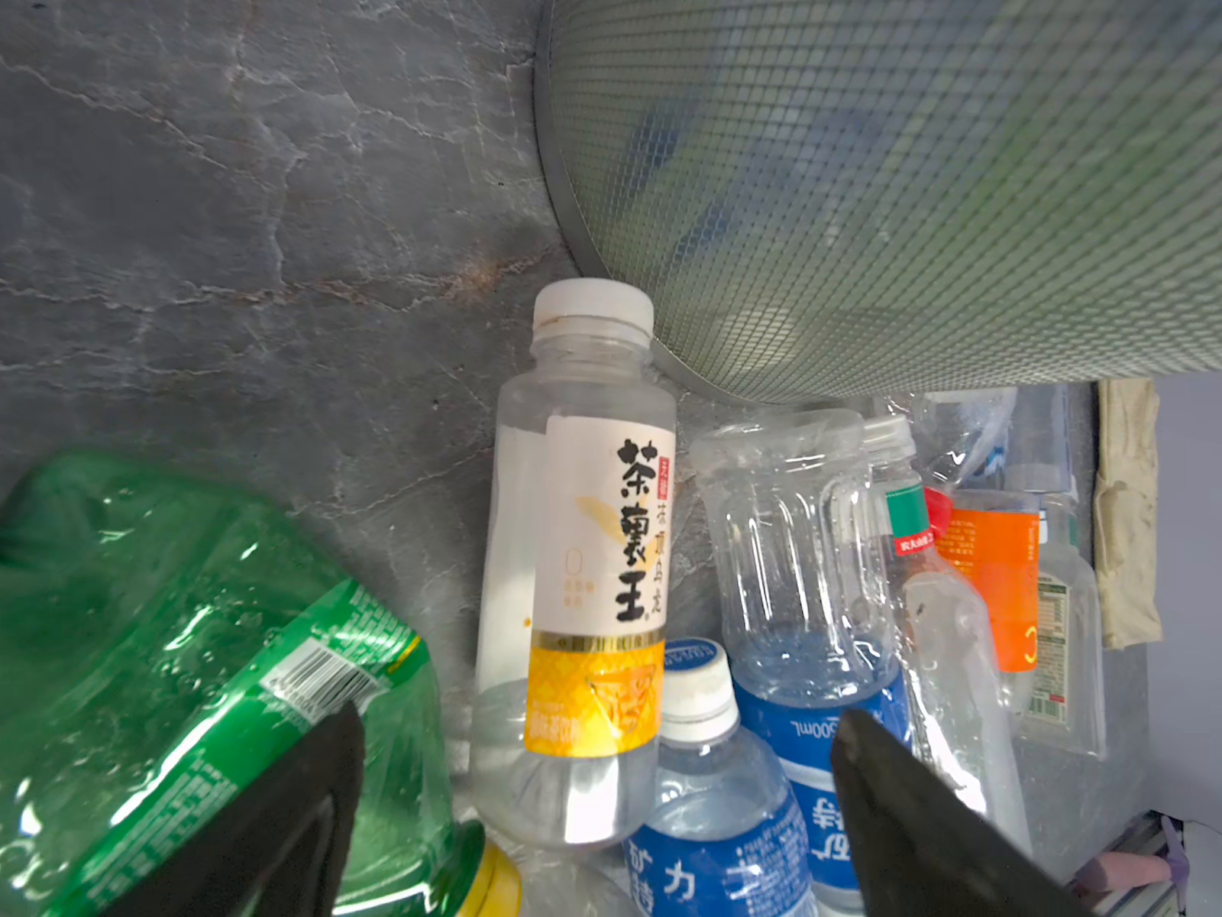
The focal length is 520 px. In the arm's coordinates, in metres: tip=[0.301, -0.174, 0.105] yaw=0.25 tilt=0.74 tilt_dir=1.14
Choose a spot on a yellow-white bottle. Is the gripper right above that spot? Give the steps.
Yellow-white bottle: pixel (586, 556)
Going straight down, the gripper lands at: (440, 634)
Gap right in the picture: about 0.024 m
Gap up in the picture: about 0.028 m
Picture right, in the arm's axes = (cos(yaw), sin(yaw)) = (cos(0.25), sin(0.25)) = (0.969, 0.247)
Picture up, in the arm's axes = (-sin(yaw), cos(yaw)) = (-0.247, 0.969)
Move = gap right * picture right + gap up * picture up = 0.024 * (0.969, 0.247) + 0.028 * (-0.247, 0.969) = (0.016, 0.033) m
Target = tip + move = (0.301, -0.174) + (0.016, 0.033) = (0.317, -0.141) m
Length of the move = sqrt(0.016^2 + 0.033^2) = 0.037 m
Lined up (within 0.02 m)? 0.037 >= 0.02, so no
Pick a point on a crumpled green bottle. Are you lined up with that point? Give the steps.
Crumpled green bottle: pixel (118, 634)
Going straight down, the gripper lands at: (440, 634)
Gap right in the picture: about -0.077 m
Gap up in the picture: about 0.018 m
Picture right, in the arm's axes = (cos(yaw), sin(yaw)) = (cos(0.25), sin(0.25)) = (0.969, 0.247)
Picture up, in the arm's axes = (-sin(yaw), cos(yaw)) = (-0.247, 0.969)
Move = gap right * picture right + gap up * picture up = -0.077 * (0.969, 0.247) + 0.018 * (-0.247, 0.969) = (-0.079, -0.002) m
Target = tip + move = (0.301, -0.174) + (-0.079, -0.002) = (0.222, -0.176) m
Length of the move = sqrt((-0.079)^2 + (-0.002)^2) = 0.079 m
Lined up (within 0.02 m)? 0.079 >= 0.02, so no
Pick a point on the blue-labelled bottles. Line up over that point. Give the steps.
Blue-labelled bottles: pixel (793, 730)
Going straight down, the gripper lands at: (440, 634)
Gap right in the picture: about 0.117 m
Gap up in the picture: about -0.037 m
Picture right, in the arm's axes = (cos(yaw), sin(yaw)) = (cos(0.25), sin(0.25)) = (0.969, 0.247)
Picture up, in the arm's axes = (-sin(yaw), cos(yaw)) = (-0.247, 0.969)
Move = gap right * picture right + gap up * picture up = 0.117 * (0.969, 0.247) + (-0.037) * (-0.247, 0.969) = (0.123, -0.007) m
Target = tip + move = (0.301, -0.174) + (0.123, -0.007) = (0.424, -0.181) m
Length of the move = sqrt(0.123^2 + (-0.007)^2) = 0.123 m
Lined up before moving (within 0.02 m)? 0.123 >= 0.02, so no
